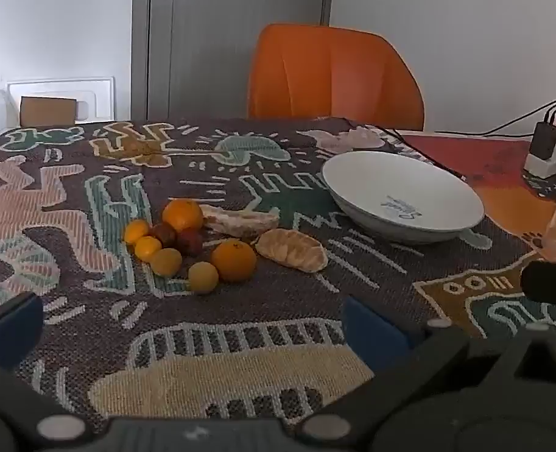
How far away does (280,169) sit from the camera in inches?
24.02

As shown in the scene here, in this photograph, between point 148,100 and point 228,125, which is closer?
point 228,125

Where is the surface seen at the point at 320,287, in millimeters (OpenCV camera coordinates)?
(38, 55, 403)

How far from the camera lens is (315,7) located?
74.65 inches

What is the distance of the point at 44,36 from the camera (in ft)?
5.06

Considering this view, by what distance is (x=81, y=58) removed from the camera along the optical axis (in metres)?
1.64

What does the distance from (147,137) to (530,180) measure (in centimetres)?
68.7

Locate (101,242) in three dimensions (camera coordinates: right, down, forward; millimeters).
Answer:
(-166, 18, 407)

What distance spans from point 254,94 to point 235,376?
0.75m

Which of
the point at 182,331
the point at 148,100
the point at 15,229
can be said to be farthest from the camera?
the point at 148,100

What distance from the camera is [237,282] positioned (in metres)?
0.39

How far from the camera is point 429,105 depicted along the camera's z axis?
1.42 meters

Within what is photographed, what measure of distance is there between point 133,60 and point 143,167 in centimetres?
139.7

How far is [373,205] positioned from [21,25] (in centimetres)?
166.4

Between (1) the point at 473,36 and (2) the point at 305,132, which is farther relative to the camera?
(1) the point at 473,36

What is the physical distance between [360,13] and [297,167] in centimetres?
137.6

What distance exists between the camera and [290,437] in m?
0.06

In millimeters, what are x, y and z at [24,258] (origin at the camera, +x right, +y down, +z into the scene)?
(-225, 33, 361)

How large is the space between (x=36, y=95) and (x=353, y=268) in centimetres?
171.0

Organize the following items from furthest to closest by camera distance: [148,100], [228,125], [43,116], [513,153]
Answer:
[148,100] → [43,116] → [513,153] → [228,125]

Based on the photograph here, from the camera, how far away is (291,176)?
0.59m

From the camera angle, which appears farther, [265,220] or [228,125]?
[228,125]

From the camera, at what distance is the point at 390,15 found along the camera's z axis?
152.5 centimetres
